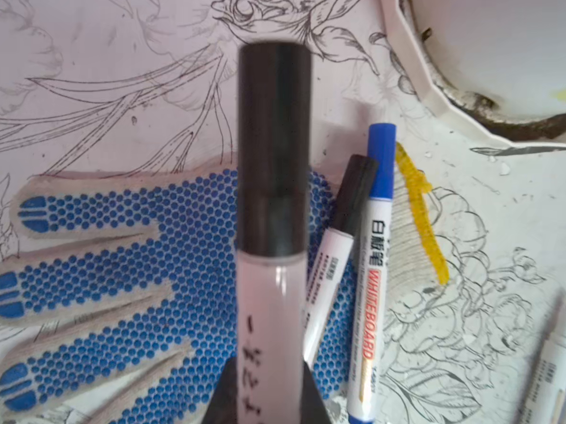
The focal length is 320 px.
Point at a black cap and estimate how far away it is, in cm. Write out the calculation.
Location: (357, 182)
Edge pixels: (341, 230), (366, 156)
Apparent span = √((366 − 341)² + (230 − 156)²) = 78 px
Actual span ≈ 3.4 cm
Depth = focal length × actual span ÷ apparent span = 320 × 3.4 ÷ 78 = 13.9 cm
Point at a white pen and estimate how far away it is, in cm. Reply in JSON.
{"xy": [554, 370], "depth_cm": 17.2}
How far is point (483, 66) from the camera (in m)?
0.15
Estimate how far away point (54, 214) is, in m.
0.15
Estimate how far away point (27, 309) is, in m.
0.15
